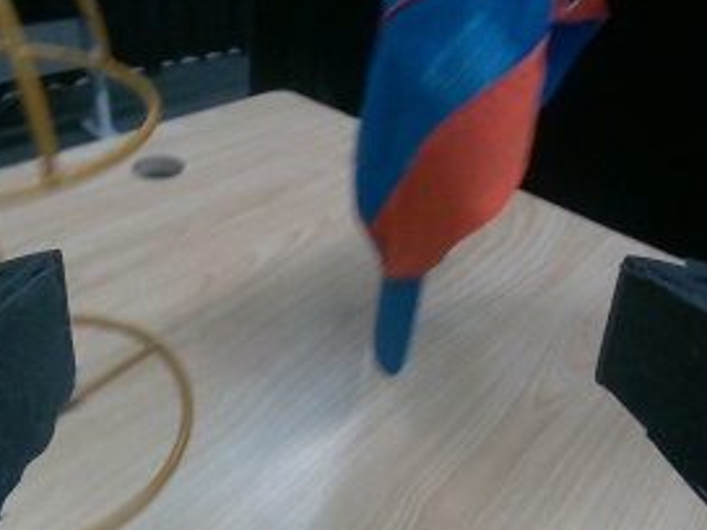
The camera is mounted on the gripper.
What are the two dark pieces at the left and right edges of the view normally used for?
gripping and holding objects
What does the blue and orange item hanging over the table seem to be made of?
fabric
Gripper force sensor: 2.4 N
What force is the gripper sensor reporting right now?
2.4 N
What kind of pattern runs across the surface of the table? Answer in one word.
woodgrain
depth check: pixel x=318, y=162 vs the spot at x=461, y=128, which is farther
pixel x=318, y=162
